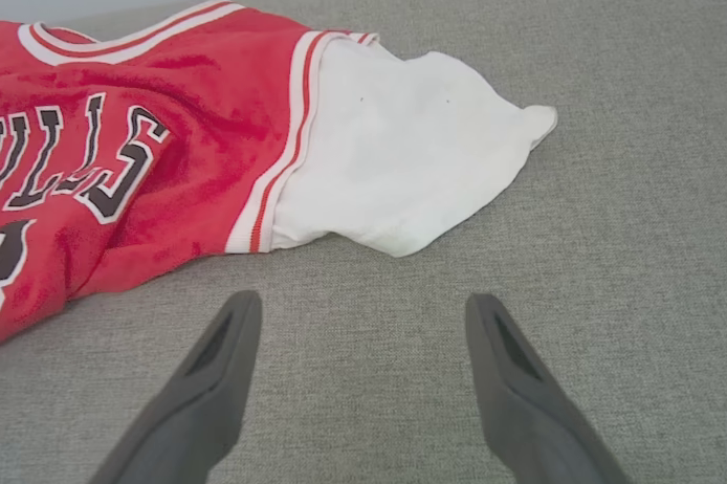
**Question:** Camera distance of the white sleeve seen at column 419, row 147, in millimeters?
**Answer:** Its depth is about 226 mm.

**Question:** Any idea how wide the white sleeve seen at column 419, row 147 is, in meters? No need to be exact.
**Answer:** 0.09 m, roughly.

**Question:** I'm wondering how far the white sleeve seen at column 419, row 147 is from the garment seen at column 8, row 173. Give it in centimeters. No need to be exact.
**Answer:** I'd say 21 cm.

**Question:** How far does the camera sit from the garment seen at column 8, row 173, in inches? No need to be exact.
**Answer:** Maybe 10 in.

